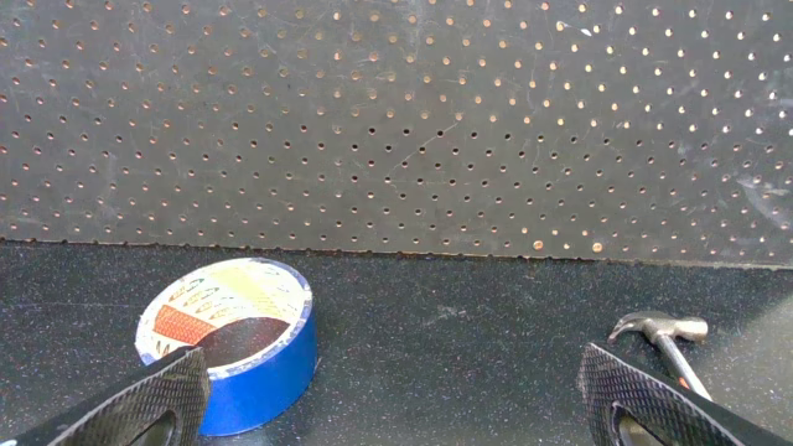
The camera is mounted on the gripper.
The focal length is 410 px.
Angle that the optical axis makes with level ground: 34 degrees
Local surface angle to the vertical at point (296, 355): 1 degree
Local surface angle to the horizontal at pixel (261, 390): 89 degrees
